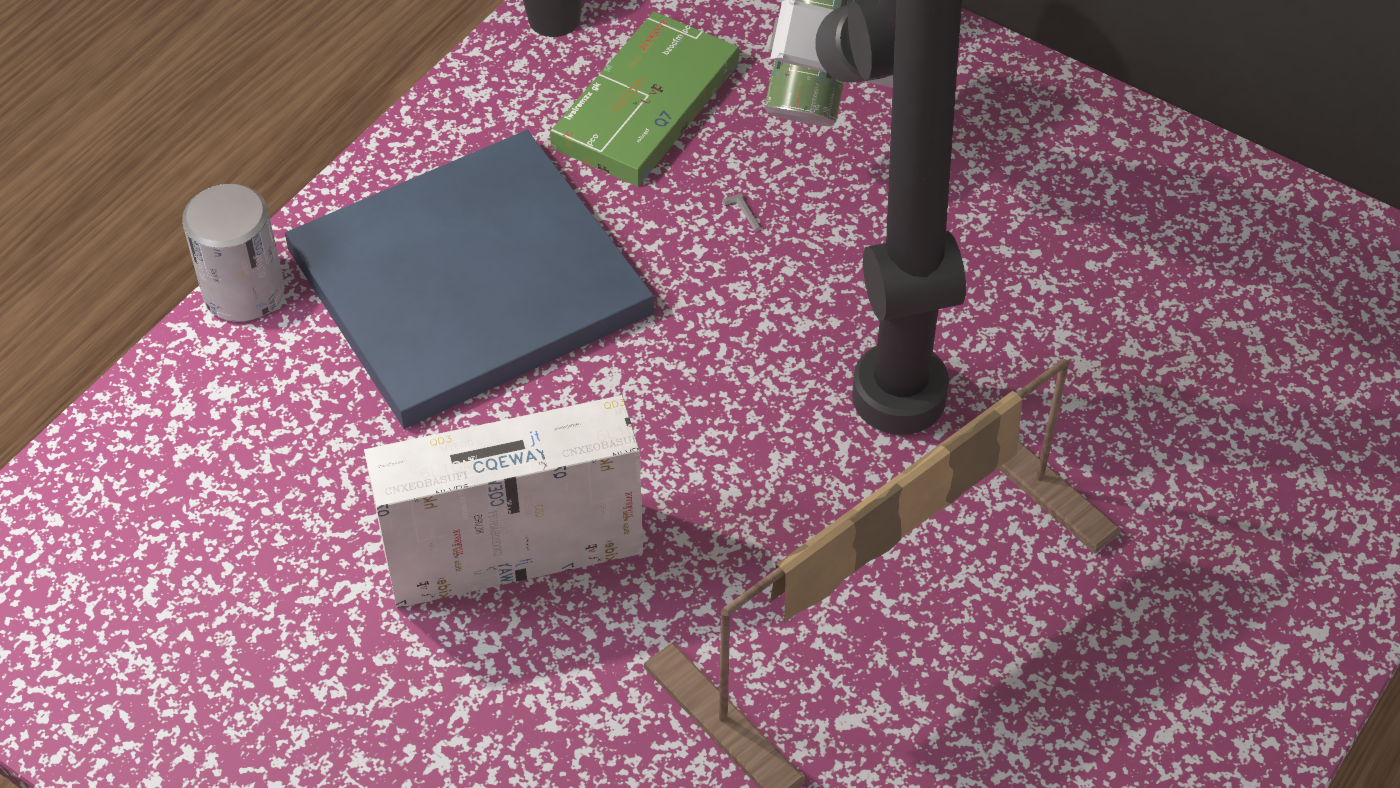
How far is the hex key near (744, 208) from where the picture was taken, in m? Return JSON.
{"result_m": 2.11}

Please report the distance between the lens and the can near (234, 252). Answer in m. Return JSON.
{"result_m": 1.96}

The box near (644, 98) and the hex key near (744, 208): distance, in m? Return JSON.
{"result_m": 0.16}

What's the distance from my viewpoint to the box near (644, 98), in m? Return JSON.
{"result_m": 2.17}

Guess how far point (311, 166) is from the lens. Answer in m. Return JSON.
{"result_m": 3.23}

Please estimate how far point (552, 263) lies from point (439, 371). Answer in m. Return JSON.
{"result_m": 0.15}

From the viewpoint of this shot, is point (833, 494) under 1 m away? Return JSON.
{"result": false}

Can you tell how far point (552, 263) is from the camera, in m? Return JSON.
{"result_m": 2.04}

